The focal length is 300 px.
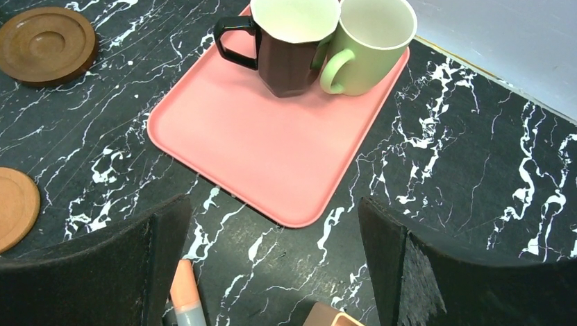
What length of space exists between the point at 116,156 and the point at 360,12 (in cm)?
30.7

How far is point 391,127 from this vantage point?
37.7 centimetres

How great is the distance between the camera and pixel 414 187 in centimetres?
35.3

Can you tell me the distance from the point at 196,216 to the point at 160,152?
0.09 m

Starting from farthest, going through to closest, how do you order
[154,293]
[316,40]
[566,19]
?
1. [566,19]
2. [316,40]
3. [154,293]

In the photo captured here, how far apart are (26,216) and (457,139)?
487 mm

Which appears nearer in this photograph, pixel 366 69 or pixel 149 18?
pixel 366 69

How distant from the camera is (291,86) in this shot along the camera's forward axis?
33.6 centimetres

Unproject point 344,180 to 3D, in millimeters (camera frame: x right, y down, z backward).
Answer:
(65, 20, -347)

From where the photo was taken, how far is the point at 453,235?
33.8cm

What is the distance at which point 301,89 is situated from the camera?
0.35 m

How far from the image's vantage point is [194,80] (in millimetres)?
366

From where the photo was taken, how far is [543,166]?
0.38 m

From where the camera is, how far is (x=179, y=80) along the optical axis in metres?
0.37

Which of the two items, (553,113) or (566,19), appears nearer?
(566,19)

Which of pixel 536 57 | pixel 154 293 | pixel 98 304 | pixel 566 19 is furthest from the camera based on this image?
pixel 536 57

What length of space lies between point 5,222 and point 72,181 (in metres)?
0.07

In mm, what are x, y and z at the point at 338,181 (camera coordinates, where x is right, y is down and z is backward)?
(55, 20, -332)

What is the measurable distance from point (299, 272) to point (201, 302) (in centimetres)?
10.0

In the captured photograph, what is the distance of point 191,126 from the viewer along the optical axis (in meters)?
0.35

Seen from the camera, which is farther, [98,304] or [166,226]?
[166,226]

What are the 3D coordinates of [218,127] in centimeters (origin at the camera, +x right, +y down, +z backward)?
(-8.1, -4.1, -35.0)

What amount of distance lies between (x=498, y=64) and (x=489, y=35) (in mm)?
46
